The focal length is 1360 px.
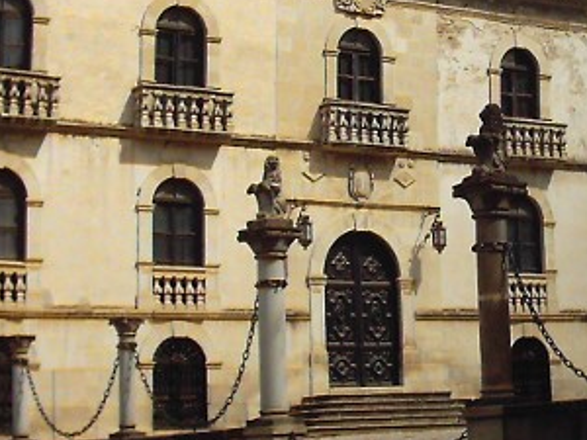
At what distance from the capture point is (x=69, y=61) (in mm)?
26791

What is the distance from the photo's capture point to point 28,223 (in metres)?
26.1

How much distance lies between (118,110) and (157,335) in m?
4.51

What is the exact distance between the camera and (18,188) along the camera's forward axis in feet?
86.0

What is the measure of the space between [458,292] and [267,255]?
1104 cm

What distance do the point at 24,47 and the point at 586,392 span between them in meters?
14.4

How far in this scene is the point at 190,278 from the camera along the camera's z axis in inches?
1075

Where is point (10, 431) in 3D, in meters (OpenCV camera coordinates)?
(-5.18, 3.87, 25.43)

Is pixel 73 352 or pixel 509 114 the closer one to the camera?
pixel 73 352

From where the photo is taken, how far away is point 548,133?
31.5 metres

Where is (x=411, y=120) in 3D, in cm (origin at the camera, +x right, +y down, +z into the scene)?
(262, -221, 3008)

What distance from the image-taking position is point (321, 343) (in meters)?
28.3

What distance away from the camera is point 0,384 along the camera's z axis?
25.6 meters

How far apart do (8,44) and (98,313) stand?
5507mm

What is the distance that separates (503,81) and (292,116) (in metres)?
5.72

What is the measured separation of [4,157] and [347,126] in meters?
7.23

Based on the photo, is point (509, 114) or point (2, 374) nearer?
point (2, 374)

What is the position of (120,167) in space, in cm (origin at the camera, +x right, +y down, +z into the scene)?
(-341, -104, 2702)

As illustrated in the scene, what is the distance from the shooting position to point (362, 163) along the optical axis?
29282 millimetres

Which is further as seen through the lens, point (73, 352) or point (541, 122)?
point (541, 122)

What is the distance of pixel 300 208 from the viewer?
28.5m
